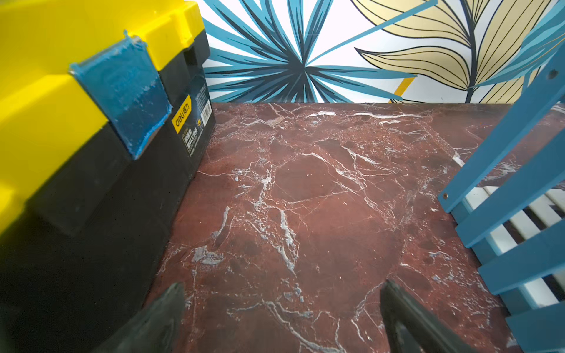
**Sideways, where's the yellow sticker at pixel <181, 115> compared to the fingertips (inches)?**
Looks like 4.4 in left.

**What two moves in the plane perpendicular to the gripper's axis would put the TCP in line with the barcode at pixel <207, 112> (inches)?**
Move the gripper 4.4 in left and 1.3 in up.

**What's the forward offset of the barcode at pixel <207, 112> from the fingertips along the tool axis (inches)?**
9.6 in.

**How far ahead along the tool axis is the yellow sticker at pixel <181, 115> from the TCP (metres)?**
About 0.165 m, forward only.

